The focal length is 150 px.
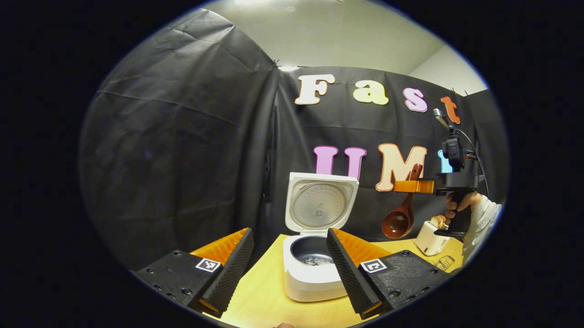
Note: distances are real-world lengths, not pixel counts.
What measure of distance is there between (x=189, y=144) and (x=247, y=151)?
1.275 feet

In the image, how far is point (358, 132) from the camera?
0.76m

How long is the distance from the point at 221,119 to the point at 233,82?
8.44 inches

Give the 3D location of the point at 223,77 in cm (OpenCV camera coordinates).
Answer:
(-27.3, -40.4, 43.3)

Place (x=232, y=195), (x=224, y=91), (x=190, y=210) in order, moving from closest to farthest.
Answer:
1. (x=190, y=210)
2. (x=224, y=91)
3. (x=232, y=195)

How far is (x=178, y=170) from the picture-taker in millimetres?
337

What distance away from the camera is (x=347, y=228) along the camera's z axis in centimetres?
74.9

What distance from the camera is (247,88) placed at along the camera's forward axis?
626mm

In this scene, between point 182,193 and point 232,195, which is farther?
point 232,195

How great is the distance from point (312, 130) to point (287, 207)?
61.1 centimetres

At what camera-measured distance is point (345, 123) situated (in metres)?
0.80

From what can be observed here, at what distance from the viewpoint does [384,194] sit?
0.68 meters

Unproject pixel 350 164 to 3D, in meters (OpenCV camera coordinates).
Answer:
(0.330, -0.012, 0.769)

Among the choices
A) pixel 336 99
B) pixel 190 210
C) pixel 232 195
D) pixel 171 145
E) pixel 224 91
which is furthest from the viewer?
pixel 336 99

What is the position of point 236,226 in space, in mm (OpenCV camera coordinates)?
(-293, 361, 672)

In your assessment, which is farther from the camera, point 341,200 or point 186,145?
point 341,200

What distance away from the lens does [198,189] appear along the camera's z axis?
42.0 centimetres

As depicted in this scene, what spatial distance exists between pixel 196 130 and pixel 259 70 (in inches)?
24.91

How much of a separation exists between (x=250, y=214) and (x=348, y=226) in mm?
573

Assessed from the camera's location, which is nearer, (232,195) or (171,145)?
(171,145)

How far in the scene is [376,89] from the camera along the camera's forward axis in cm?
71.5

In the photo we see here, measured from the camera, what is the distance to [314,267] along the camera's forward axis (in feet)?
0.90

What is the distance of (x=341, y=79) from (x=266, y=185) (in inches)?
38.48
